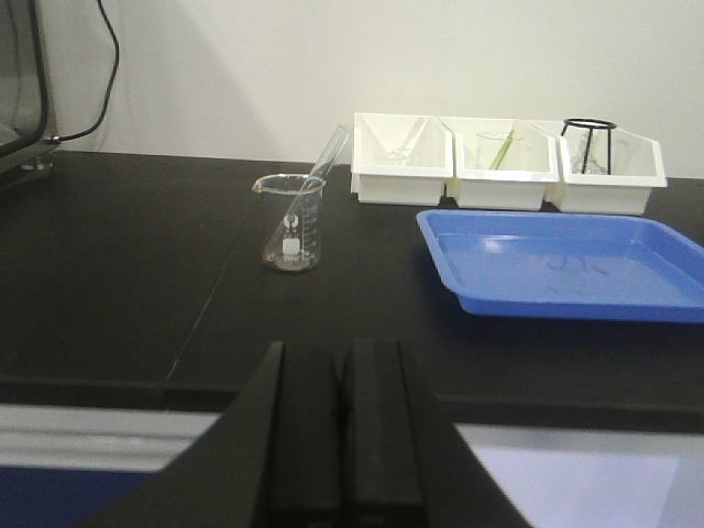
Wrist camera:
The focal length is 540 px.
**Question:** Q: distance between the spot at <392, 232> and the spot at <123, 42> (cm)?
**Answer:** 67.9 cm

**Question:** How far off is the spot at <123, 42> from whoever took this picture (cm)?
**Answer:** 104.8 cm

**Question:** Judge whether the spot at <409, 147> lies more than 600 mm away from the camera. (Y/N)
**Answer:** Y

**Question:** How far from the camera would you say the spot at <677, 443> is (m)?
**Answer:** 0.437 m

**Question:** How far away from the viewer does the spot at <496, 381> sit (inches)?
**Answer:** 17.6 in

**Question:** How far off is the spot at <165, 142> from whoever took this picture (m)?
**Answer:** 1.114 m

